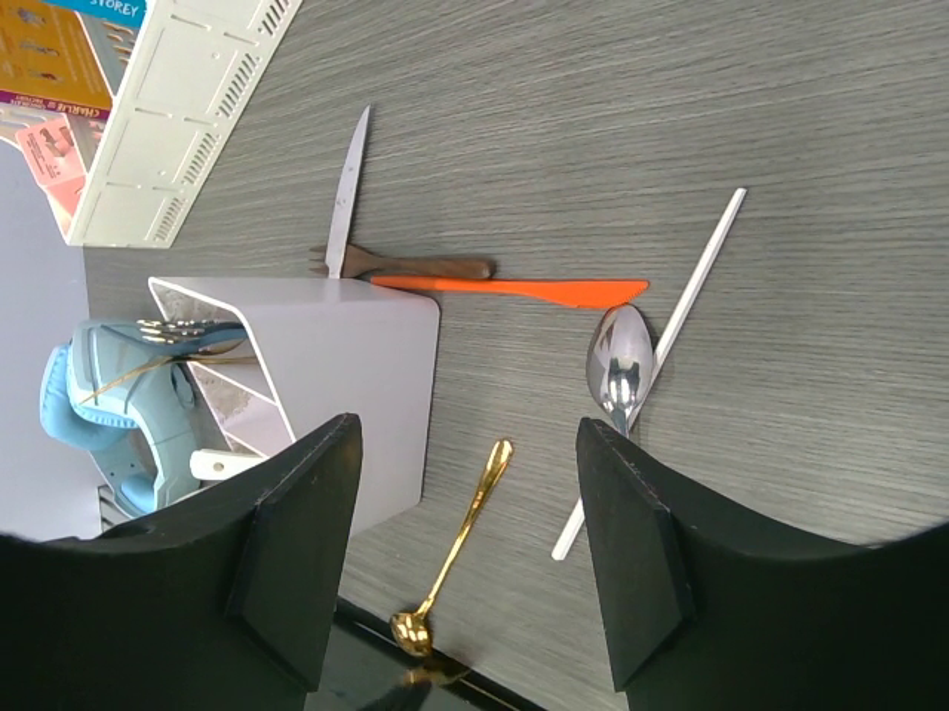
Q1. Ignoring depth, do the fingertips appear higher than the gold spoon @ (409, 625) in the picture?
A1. yes

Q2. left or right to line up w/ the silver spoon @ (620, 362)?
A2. right

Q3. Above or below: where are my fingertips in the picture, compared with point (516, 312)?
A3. below

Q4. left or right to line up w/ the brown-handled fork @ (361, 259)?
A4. left

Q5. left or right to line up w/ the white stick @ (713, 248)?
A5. right

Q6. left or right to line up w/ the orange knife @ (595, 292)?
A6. right

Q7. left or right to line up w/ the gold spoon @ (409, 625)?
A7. left

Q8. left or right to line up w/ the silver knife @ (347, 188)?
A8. left

